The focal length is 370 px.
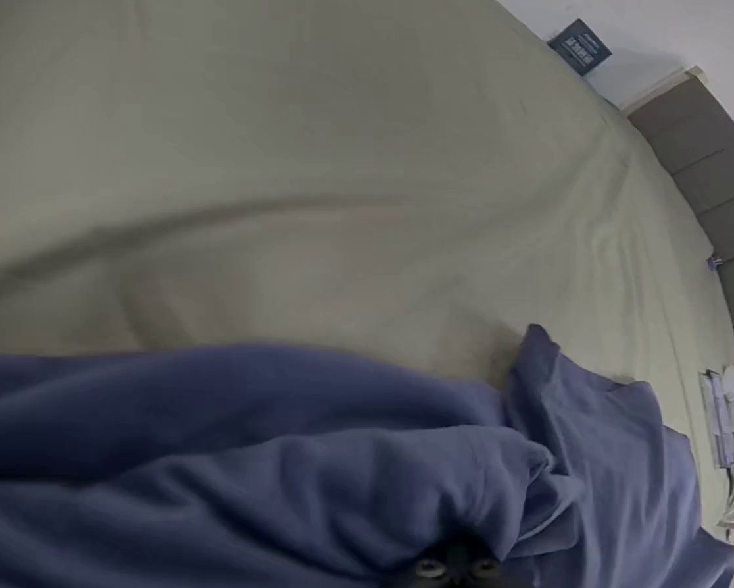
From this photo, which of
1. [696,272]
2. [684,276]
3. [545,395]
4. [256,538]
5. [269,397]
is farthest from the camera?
[696,272]

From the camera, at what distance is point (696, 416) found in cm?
29.6

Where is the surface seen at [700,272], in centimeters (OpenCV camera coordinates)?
(64.3, -8.4, 54.3)

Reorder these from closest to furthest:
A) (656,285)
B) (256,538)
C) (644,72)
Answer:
(256,538), (656,285), (644,72)

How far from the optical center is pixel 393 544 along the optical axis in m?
0.08

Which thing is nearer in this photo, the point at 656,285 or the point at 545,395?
the point at 545,395

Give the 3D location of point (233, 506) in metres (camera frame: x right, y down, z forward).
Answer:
(-0.037, 0.050, 0.082)

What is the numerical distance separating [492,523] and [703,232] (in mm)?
992

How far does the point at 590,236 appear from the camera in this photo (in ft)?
0.85

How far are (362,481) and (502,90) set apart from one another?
12.54 inches

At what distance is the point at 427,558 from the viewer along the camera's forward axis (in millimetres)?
82

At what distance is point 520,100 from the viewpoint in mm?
302

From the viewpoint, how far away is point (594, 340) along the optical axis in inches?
7.70

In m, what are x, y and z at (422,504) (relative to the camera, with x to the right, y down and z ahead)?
(0.013, 0.055, 0.087)

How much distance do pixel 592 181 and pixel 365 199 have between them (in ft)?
0.99

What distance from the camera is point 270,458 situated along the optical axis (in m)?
0.09

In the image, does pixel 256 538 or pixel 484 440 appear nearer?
pixel 256 538

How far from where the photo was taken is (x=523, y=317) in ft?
0.54

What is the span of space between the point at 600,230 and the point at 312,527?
312 mm

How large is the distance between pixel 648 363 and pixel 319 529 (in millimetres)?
287

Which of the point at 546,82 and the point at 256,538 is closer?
the point at 256,538

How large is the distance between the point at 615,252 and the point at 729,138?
0.90m

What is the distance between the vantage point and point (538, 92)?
0.36 metres
